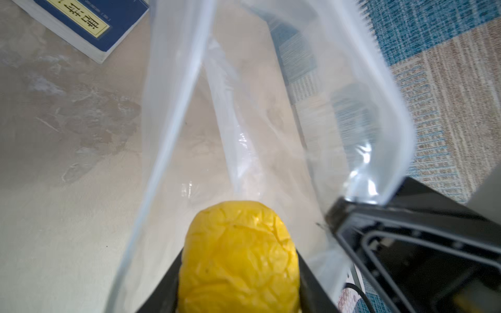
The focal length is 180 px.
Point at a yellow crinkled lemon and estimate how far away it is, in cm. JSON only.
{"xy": [240, 257], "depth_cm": 6.2}
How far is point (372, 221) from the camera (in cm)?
7.8
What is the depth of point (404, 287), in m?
0.092
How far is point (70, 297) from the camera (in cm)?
16.6
